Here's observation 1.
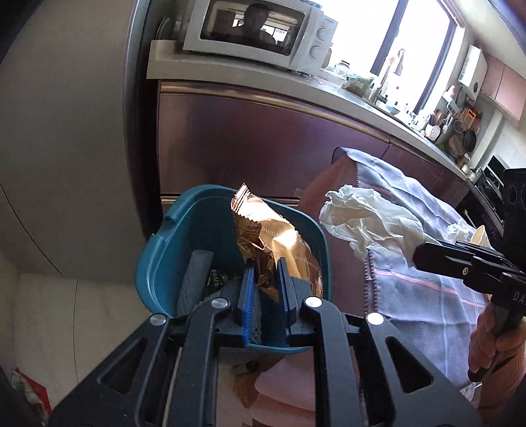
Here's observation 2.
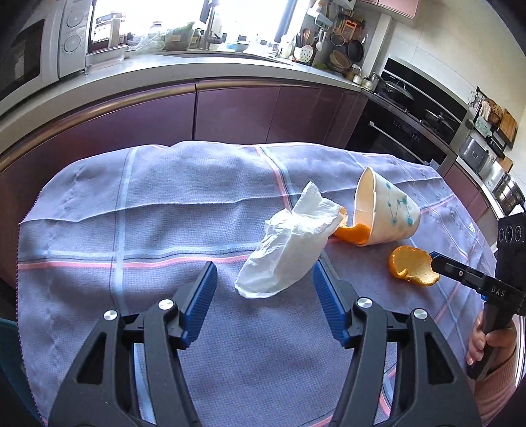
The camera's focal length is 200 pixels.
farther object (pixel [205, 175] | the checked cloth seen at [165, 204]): pixel [205, 175]
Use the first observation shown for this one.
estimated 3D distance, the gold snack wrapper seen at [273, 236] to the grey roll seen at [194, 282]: 21.3 cm
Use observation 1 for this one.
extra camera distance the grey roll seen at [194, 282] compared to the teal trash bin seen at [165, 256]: 8.4 cm
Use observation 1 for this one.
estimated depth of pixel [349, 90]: 88.6 cm
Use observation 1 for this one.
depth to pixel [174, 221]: 21.4 cm
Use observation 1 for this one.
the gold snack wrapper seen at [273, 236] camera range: 12.2 cm
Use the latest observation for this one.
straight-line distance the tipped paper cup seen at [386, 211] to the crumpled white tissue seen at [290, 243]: 11.9 cm
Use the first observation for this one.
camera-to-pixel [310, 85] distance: 40.3 cm
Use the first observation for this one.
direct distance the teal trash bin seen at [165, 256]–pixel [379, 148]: 69.8 cm
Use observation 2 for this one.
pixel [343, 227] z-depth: 18.2 cm
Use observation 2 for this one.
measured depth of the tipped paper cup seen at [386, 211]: 18.3 cm
